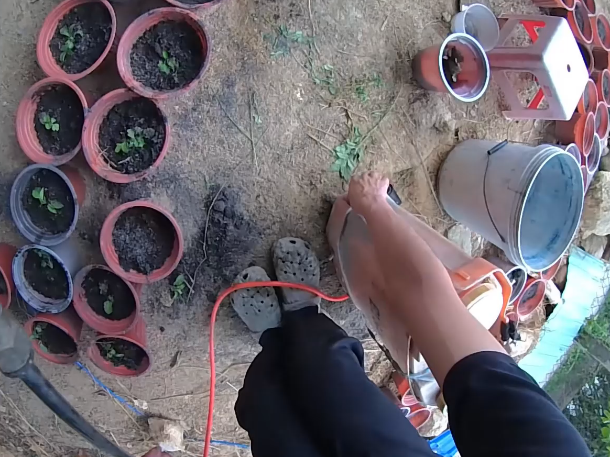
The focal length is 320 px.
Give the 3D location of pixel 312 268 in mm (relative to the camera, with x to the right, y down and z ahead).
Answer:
(20, 102, 827)

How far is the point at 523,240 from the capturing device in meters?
0.780

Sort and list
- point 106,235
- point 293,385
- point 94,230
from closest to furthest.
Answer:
point 293,385 → point 106,235 → point 94,230

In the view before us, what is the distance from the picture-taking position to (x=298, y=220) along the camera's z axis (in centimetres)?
82.0

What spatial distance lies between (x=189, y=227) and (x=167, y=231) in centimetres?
9.0

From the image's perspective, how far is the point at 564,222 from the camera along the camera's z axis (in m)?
0.680

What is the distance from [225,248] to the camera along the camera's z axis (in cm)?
78.2

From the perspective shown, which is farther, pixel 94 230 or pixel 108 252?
pixel 94 230

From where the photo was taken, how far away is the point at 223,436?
3.536ft

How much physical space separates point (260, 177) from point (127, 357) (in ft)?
1.905

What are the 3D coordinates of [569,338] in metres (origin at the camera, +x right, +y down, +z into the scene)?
(1.589, 0.655, 1.372)

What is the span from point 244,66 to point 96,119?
335 millimetres

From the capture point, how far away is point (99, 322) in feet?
1.982

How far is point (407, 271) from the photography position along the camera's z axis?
0.395 m

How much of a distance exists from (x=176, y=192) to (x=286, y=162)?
0.270 metres

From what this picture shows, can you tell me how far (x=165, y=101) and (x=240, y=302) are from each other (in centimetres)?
52.2

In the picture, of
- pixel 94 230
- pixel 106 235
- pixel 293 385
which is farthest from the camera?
pixel 94 230

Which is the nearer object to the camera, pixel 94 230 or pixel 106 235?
pixel 106 235

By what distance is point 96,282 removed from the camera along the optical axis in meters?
0.614

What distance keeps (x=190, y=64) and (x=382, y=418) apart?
2.160 feet

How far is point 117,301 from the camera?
63.4 centimetres

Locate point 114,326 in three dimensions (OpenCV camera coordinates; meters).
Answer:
(-0.429, 0.219, 0.614)

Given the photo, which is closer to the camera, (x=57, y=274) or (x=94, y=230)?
(x=57, y=274)
